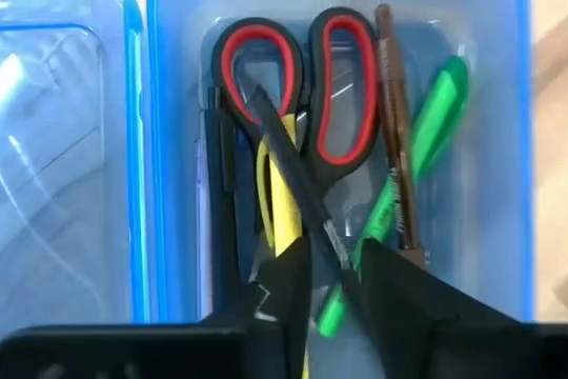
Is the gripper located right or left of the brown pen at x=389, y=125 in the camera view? Left.
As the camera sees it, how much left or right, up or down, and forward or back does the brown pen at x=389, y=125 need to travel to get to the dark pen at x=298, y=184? Left by 4.0cm, down by 2.6cm, back by 1.1cm.
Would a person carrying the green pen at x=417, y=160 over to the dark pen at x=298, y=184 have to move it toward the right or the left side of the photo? Left.
